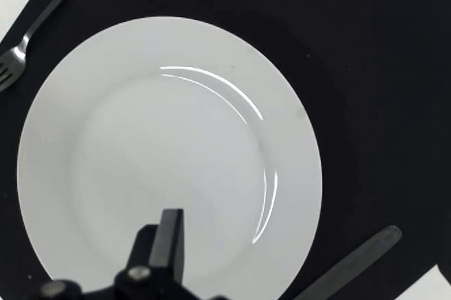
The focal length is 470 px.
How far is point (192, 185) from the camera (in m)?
0.359
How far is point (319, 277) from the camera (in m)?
0.344
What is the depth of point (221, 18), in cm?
35.2
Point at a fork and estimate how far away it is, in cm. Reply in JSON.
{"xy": [47, 13], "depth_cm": 38.7}
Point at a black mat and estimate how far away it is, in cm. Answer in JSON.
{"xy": [369, 59], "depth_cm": 32.5}
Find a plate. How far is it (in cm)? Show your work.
Position in the image: (171, 148)
Opposite edges: (21, 138), (321, 179)
Apparent span = √((321 − 21)² + (179 − 138)²) = 303 px
True span ≈ 23.7 cm
Depth = focal length × true span ÷ apparent span = 470 × 23.7 ÷ 303 = 36.8 cm
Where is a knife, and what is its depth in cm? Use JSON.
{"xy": [335, 278], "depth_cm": 33.9}
